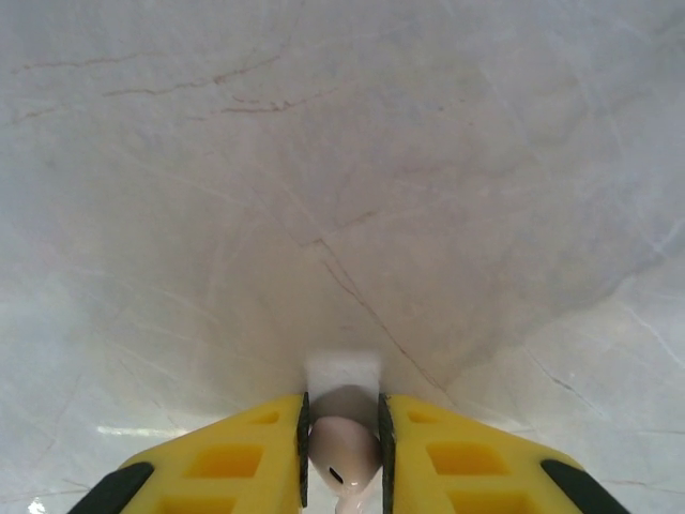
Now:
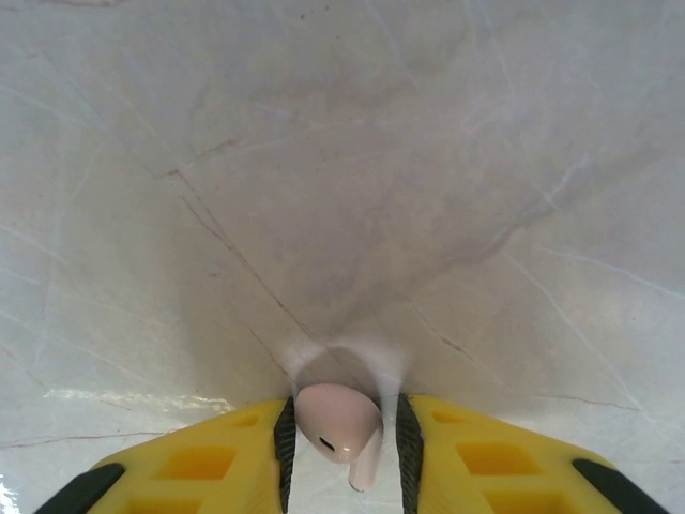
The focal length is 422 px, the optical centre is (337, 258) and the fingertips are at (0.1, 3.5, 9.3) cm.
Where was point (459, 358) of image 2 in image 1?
[568, 396]
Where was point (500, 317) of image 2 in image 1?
[609, 357]
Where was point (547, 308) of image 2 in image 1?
[655, 347]
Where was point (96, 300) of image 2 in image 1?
[239, 353]
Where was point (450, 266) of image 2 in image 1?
[562, 312]
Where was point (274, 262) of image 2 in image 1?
[401, 315]
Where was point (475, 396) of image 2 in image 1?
[582, 432]
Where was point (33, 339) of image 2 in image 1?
[178, 389]
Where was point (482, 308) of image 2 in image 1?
[591, 349]
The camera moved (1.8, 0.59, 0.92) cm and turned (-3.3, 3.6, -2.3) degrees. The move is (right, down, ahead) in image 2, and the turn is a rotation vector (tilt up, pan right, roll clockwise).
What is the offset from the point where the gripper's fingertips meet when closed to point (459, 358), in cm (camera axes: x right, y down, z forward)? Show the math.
Match in image 1: (568, 396)
Lens distortion: small
Without the rotation = (568, 396) rotated by (3.3, -3.6, 2.3) degrees = (526, 374)
Parallax in x = 526 - 459 = 67 px
Pixels from centre = 526 - 337 = 189 px
Depth = (focal length * move right - pixels from centre * move ahead) / parallax = (422 * 1.8 - 189 * 0.92) / 67 = (759.6 - 173.88) / 67 = 585.72 / 67 = 8.7 cm
Right of the camera = (x - centre x) * depth / focal length = (459 - 337) * 8.7 / 422 = 2.5 cm
Down from the camera = (y - centre y) * depth / focal length = (358 - 258) * 8.7 / 422 = 2.1 cm
From the fingertips = (right, down, depth) - fingertips = (2.5, 2.1, 8.7) - (0.1, 3.5, 9.3) = (2.4, -1.4, -0.6) cm
Would the fingertips close on that exact spot? maybe
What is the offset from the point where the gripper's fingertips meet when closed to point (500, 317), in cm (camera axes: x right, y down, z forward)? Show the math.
Match in image 1: (609, 357)
Lens distortion: small
Without the rotation = (609, 357) rotated by (3.3, -3.6, 2.3) degrees = (566, 338)
Parallax in x = 566 - 500 = 66 px
Pixels from centre = 566 - 337 = 229 px
Depth = (focal length * move right - pixels from centre * move ahead) / parallax = (422 * 1.8 - 229 * 0.92) / 66 = (759.6 - 210.68) / 66 = 548.92 / 66 = 8.3 cm
Right of the camera = (x - centre x) * depth / focal length = (500 - 337) * 8.3 / 422 = 3.2 cm
Down from the camera = (y - centre y) * depth / focal length = (317 - 258) * 8.3 / 422 = 1.2 cm
From the fingertips = (right, down, depth) - fingertips = (3.2, 1.2, 8.3) - (0.1, 3.5, 9.3) = (3.1, -2.3, -1.0) cm
Would the fingertips close on that exact spot? no
